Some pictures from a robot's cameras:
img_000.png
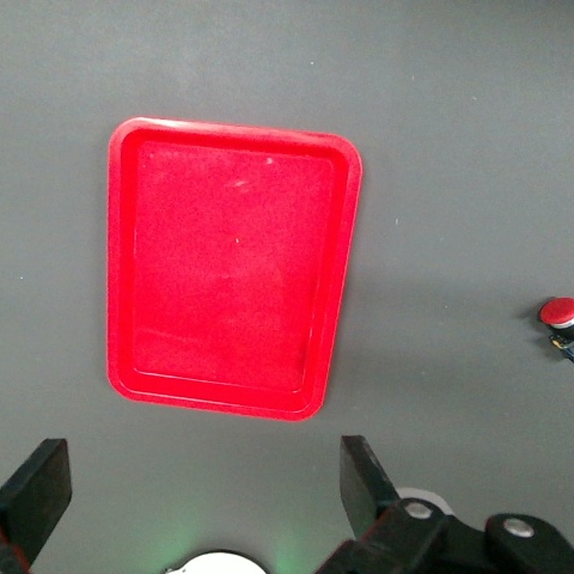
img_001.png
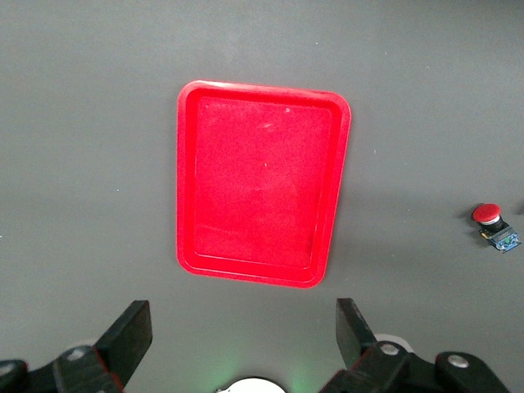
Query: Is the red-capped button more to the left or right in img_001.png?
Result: right
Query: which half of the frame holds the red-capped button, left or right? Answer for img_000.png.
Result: right
